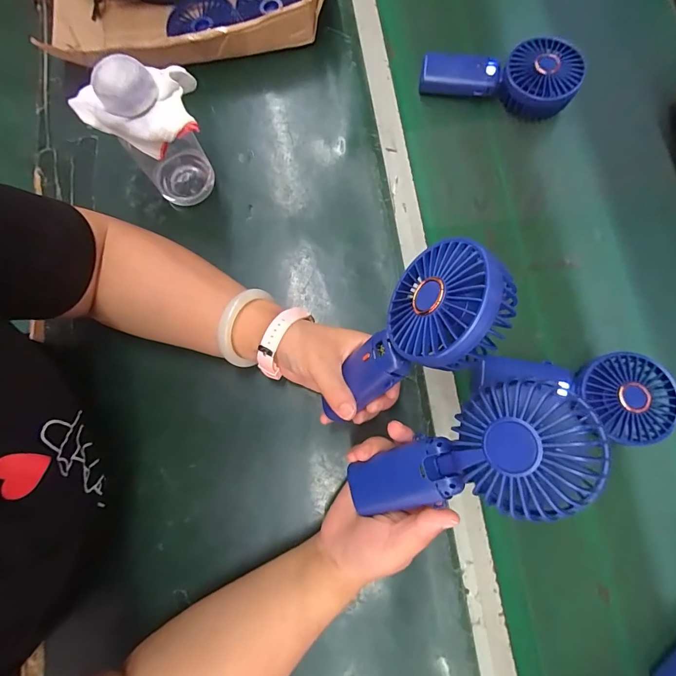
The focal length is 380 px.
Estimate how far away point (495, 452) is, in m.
0.24
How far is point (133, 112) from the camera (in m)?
0.30
